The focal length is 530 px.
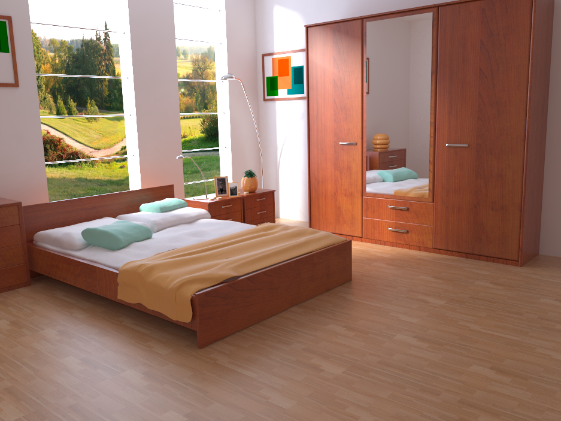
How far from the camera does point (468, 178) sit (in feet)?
13.7

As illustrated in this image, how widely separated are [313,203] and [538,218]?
1991 millimetres

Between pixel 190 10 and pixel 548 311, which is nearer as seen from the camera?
pixel 548 311

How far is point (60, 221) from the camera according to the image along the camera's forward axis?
4.16m

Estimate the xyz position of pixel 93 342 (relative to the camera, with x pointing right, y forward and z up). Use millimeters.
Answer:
(-1007, 2852, -711)

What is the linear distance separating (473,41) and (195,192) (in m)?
4.67

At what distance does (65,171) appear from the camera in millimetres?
6569

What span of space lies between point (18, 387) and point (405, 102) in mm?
3440

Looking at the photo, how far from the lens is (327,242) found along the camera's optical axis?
3.62 m

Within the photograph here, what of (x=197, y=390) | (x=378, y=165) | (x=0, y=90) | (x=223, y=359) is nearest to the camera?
(x=197, y=390)

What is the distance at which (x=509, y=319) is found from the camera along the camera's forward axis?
9.92ft

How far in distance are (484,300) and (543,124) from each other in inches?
63.7

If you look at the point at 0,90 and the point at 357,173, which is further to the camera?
the point at 357,173

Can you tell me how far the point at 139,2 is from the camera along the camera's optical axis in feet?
15.7

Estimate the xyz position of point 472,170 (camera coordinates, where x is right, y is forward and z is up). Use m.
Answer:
(1.49, 4.13, 0.31)

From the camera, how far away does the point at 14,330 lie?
120 inches

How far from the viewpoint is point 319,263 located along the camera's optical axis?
3.47 m

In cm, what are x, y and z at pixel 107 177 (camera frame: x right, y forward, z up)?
(-226, 694, 43)

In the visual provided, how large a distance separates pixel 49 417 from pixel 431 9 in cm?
378

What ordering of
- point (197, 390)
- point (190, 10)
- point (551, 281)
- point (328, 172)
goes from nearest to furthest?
point (197, 390), point (551, 281), point (328, 172), point (190, 10)

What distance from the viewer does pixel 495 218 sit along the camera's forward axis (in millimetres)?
4077

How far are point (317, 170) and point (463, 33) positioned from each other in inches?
70.0

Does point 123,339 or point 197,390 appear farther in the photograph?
point 123,339
